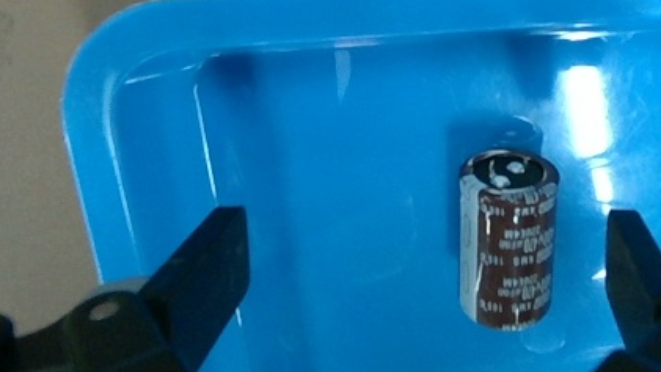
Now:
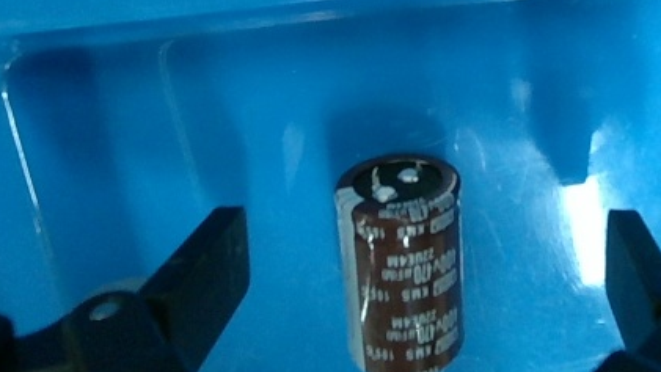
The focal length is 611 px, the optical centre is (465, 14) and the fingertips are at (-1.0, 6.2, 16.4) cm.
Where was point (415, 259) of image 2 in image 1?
[526, 233]
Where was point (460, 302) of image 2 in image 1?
[552, 270]
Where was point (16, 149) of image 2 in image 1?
[201, 134]
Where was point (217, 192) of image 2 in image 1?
[367, 174]
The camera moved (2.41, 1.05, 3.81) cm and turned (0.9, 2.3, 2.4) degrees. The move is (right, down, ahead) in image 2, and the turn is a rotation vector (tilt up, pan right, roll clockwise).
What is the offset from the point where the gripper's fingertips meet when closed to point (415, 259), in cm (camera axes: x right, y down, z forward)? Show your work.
Match in image 1: (526, 233)
Lens distortion: small
With the camera's turn undone = (526, 233) rotated by (-0.9, -2.3, -2.4) degrees = (511, 241)
Parallax in x = 511 - 415 = 96 px
Pixels from centre = 511 - 465 = 46 px
Depth = (focal length * move right - pixels from centre * move ahead) / parallax = (611 * 2.41 - 46 * 3.81) / 96 = (1472.51 - 175.26) / 96 = 1297.25 / 96 = 13.5 cm
Right of the camera = (x - centre x) * depth / focal length = (415 - 465) * 13.5 / 611 = -1.1 cm
Down from the camera = (y - centre y) * depth / focal length = (259 - 14) * 13.5 / 611 = 5.4 cm
Offset = (right, down, depth) - fingertips = (-1.1, 5.4, 13.5) - (-1.0, 6.2, 16.4) = (-0.1, -0.8, -2.9) cm
Between the fingers? maybe
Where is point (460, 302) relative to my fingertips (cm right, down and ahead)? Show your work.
Match in image 1: (552, 270)
Lens distortion: small
With the camera's turn undone = (552, 270) rotated by (-0.9, -2.3, -2.4) degrees = (538, 277)
Parallax in x = 538 - 460 = 78 px
Pixels from centre = 538 - 465 = 73 px
Depth = (focal length * move right - pixels from centre * move ahead) / parallax = (611 * 2.41 - 73 * 3.81) / 78 = (1472.51 - 278.13) / 78 = 1194.38 / 78 = 15.3 cm
Right of the camera = (x - centre x) * depth / focal length = (460 - 465) * 15.3 / 611 = -0.1 cm
Down from the camera = (y - centre y) * depth / focal length = (302 - 14) * 15.3 / 611 = 7.2 cm
Offset = (right, down, depth) - fingertips = (-0.1, 7.2, 15.3) - (-1.0, 6.2, 16.4) = (0.9, 1.0, -1.1) cm
Between the fingers? yes
